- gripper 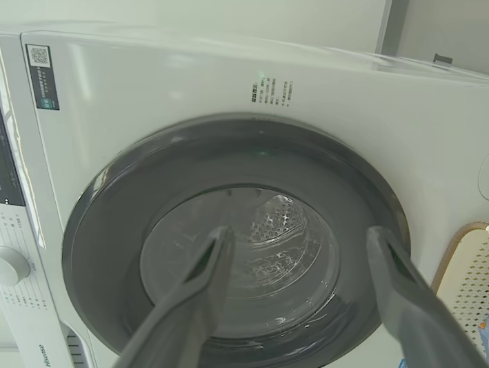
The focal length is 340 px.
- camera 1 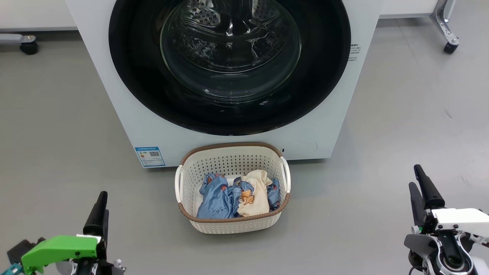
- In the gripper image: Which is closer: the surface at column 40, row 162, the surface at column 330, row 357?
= surface at column 40, row 162
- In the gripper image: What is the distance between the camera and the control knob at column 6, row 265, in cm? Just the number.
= 46.8
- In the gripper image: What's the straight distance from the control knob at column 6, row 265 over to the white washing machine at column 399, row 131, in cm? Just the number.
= 53.7
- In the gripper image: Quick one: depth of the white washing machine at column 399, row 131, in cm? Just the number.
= 41.7
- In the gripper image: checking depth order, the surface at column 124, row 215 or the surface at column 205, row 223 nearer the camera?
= surface at column 124, row 215
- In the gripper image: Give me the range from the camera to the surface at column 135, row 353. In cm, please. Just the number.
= 6.4
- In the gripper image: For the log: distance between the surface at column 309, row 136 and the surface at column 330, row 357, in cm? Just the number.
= 39.5
